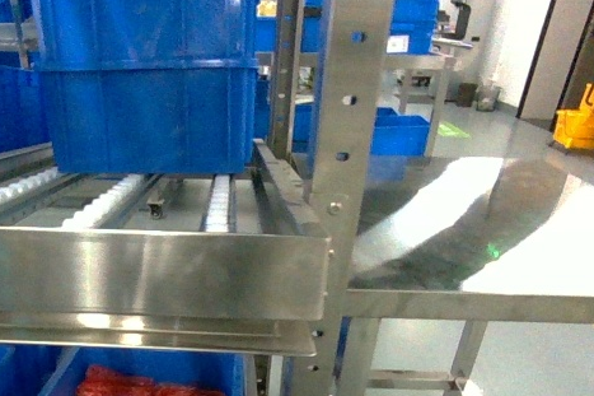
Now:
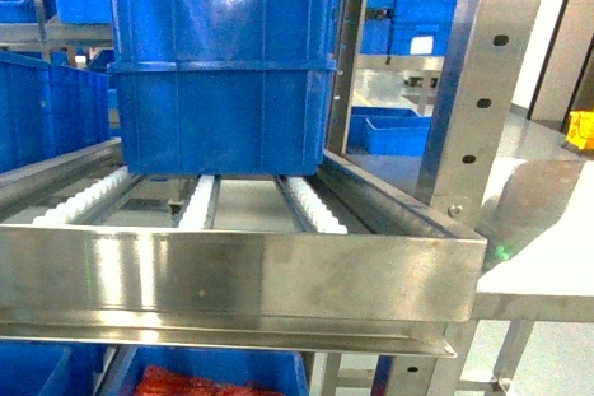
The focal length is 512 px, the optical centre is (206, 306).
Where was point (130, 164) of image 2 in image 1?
[59, 164]
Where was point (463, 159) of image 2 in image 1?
[336, 157]
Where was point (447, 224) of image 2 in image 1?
[303, 222]
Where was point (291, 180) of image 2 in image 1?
[218, 178]
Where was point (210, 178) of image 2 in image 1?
[136, 177]
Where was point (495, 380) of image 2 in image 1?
[452, 379]
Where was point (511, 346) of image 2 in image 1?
[466, 347]
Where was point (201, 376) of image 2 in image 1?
[143, 375]
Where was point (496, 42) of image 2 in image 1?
[355, 38]
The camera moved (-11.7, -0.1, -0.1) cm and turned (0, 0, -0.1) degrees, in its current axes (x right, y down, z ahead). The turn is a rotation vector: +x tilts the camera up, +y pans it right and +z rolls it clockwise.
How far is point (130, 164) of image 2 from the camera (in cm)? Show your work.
Match in image 1: (59, 164)
Lens distortion: small
With the camera's turn undone = (59, 164) rotated by (0, 0, 0.1) degrees = (59, 164)
Parallax in x = 59 − 130 = -71 px
Pixels from centre = 59 − 206 = -147 px
Depth = (focal length × move right − pixels from centre × move ahead) ÷ parallax = (512 × (-11.7) − (-147) × (-0.1)) ÷ (-71) = (-5990.4 − 14.7) ÷ (-71) = -6005.1 ÷ (-71) = 84.6 cm
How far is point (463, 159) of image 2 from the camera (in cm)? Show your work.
Match in image 1: (336, 157)
Lens distortion: small
With the camera's turn undone = (336, 157) rotated by (0, 0, 0.1) degrees = (336, 157)
Parallax in x = 336 − 463 = -127 px
Pixels from centre = 336 − 206 = 130 px
Depth = (focal length × move right − pixels from centre × move ahead) ÷ parallax = (512 × (-11.7) − 130 × (-0.1)) ÷ (-127) = (-5990.4 − (-13)) ÷ (-127) = -5977.4 ÷ (-127) = 47.1 cm
